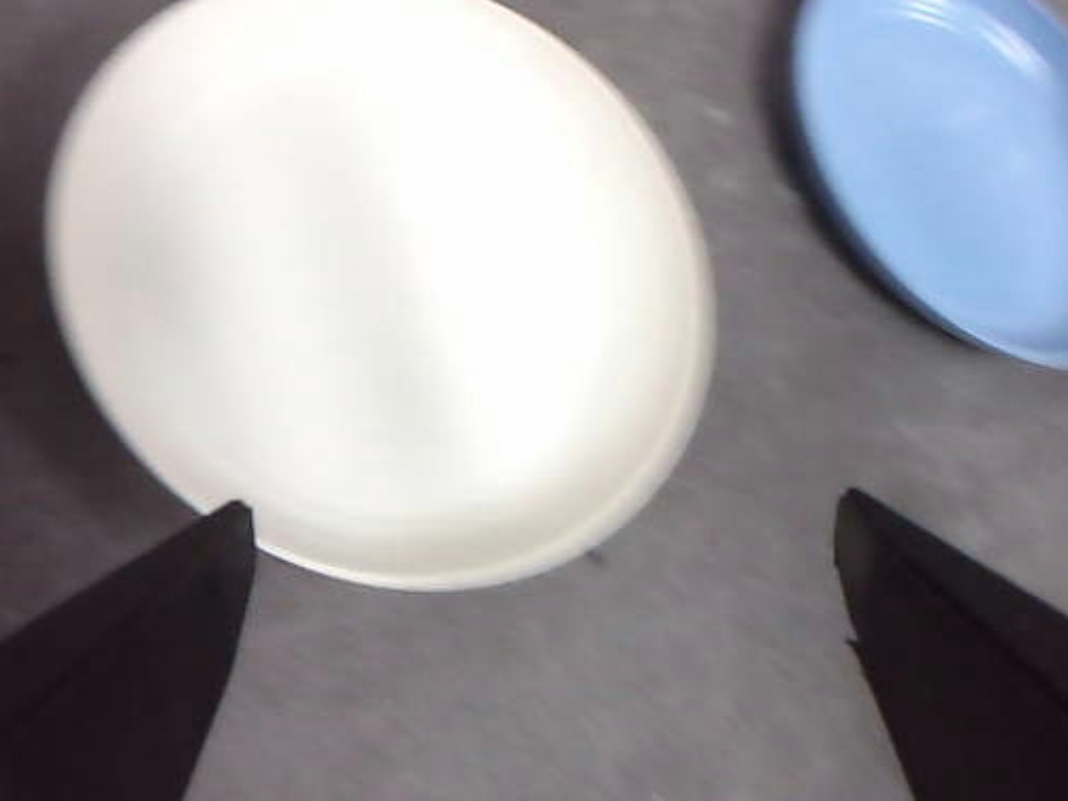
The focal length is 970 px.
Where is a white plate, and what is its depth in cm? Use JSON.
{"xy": [384, 290], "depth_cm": 31.6}
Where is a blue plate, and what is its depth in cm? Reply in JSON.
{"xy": [985, 167], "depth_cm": 45.4}
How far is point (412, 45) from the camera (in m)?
0.342
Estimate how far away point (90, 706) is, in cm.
8.7
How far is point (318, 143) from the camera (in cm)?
32.4
